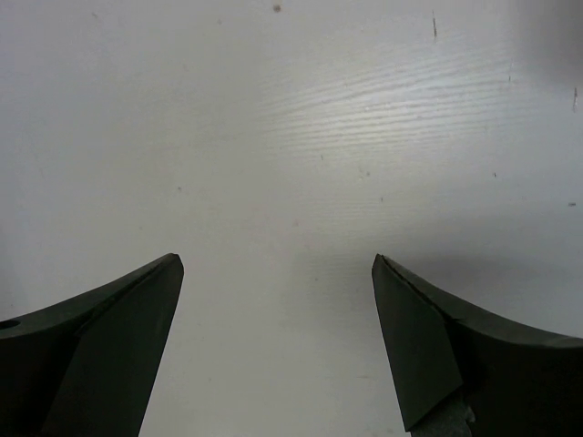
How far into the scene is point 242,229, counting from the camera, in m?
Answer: 0.336 metres
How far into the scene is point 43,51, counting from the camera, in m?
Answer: 0.396 metres
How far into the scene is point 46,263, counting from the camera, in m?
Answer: 0.457 metres
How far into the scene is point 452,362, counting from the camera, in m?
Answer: 0.079 metres
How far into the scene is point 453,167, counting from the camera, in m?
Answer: 0.261 metres
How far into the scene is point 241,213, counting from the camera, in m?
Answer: 0.334 metres
